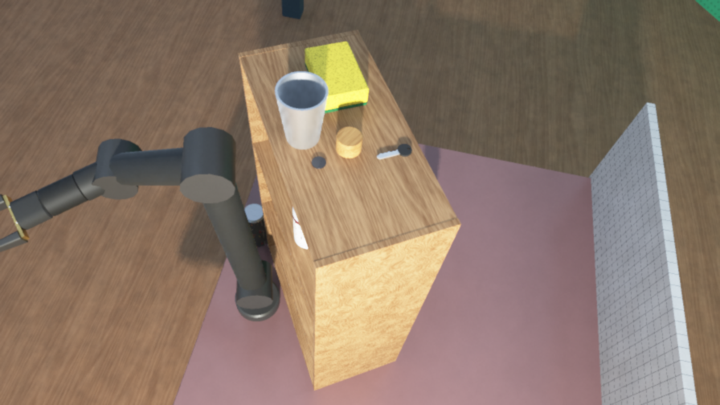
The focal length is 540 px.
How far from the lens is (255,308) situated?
124.5 centimetres

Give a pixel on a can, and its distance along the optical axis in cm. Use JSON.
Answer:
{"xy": [256, 223], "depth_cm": 126.3}

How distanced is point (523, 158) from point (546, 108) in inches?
14.54

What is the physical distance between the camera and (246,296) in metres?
1.150

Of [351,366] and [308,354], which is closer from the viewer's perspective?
[351,366]

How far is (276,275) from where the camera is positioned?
1.331 metres

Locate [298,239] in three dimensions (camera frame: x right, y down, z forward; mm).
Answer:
(-101, 61, 879)

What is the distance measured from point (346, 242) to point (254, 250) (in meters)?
0.419

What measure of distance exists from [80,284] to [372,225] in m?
1.785

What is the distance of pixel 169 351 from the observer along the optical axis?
6.420 feet

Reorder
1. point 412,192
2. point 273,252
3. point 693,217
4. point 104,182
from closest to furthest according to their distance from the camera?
1. point 412,192
2. point 104,182
3. point 273,252
4. point 693,217

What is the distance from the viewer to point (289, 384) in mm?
1196

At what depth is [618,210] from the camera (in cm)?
134.3

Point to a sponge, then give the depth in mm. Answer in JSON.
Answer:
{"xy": [338, 75], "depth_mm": 770}

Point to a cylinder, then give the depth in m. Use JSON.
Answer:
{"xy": [349, 142], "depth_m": 0.717}

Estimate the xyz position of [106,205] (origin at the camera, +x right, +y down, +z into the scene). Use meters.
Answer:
(-1.067, 0.012, 2.254)

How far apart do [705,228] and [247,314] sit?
7.153 ft

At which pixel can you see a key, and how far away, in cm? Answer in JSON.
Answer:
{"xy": [399, 151], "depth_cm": 74.4}

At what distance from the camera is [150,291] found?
2071 millimetres

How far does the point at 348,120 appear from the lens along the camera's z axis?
30.36 inches

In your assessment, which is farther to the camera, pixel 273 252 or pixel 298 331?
pixel 273 252
